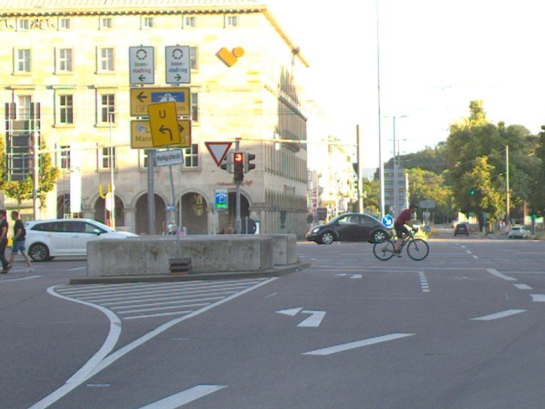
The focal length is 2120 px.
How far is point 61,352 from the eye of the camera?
21280 mm

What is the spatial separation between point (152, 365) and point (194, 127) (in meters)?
25.0

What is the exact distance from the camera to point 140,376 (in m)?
18.3

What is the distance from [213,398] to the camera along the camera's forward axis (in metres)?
16.7

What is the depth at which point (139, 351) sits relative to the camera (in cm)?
2086

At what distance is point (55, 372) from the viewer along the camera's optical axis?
19012 millimetres

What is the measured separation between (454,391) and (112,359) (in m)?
4.26

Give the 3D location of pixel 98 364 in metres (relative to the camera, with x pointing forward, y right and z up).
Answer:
(19.56, -1.60, -1.47)

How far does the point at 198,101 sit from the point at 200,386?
109 ft

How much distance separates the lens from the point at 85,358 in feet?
67.0

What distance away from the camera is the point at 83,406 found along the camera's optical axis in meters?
16.3

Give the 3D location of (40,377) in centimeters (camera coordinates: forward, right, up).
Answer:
(1839, -200, -149)

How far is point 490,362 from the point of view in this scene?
20.0 metres

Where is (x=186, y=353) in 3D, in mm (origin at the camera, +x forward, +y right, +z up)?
(20824, -843, -1448)

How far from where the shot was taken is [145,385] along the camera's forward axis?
1788 centimetres
